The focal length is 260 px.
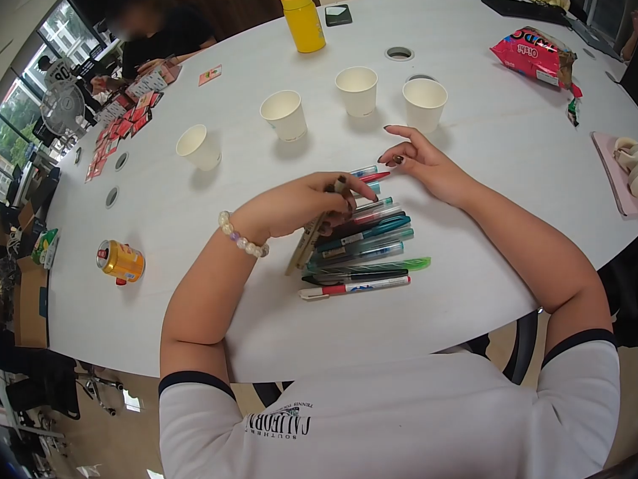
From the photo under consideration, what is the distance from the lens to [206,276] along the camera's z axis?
0.270m

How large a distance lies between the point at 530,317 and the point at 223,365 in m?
0.533

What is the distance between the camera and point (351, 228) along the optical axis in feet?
1.139

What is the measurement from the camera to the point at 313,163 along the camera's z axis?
40.6 cm

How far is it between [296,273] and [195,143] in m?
0.278

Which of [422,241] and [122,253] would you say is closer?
[422,241]

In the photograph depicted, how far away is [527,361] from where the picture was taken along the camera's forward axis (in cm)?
36.1

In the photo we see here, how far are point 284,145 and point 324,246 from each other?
0.196 m

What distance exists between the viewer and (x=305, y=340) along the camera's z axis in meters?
0.314

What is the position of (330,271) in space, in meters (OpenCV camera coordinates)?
(0.014, 0.042, 0.340)

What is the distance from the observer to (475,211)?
28.6 centimetres

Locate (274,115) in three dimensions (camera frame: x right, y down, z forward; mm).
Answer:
(-73, -197, 379)

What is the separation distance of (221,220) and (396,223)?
0.219 metres

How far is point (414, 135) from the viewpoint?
0.304 m

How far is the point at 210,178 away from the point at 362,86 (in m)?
0.313

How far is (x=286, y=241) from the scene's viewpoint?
1.242ft

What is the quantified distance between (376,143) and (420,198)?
0.402 ft

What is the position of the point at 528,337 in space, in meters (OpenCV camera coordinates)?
(0.408, 0.206, 0.363)

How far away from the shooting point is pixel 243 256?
0.936 ft
